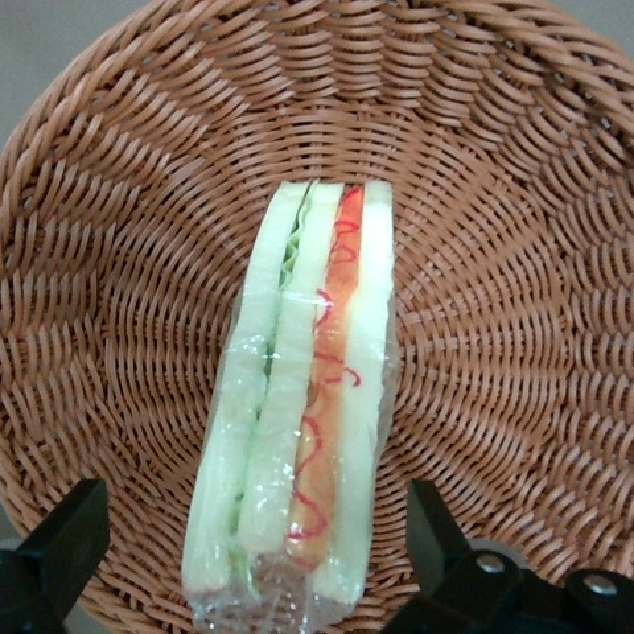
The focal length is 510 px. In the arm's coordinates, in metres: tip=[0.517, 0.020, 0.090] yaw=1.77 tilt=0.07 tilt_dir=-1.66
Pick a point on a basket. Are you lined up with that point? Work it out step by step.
Basket: at (46, 291)
Spot straight below the gripper: (261, 487)
Offset right in the image ≈ -0.101 m
Offset up in the image ≈ 0.058 m
Image right, in the arm's axes = (cos(yaw), sin(yaw)) = (cos(1.77), sin(1.77)) = (-0.198, 0.980)
Image up, in the arm's axes = (-sin(yaw), cos(yaw)) = (-0.980, -0.198)
Move = offset right * image right + offset up * image up = -0.101 * (-0.198, 0.980) + 0.058 * (-0.980, -0.198) = (-0.037, -0.110) m
Target = tip + move = (0.517, 0.020) + (-0.037, -0.110) = (0.480, -0.090) m
Distance to move = sqrt((-0.037)^2 + (-0.110)^2) = 0.116 m
Lined up (within 0.02 m)? 0.116 >= 0.02, so no
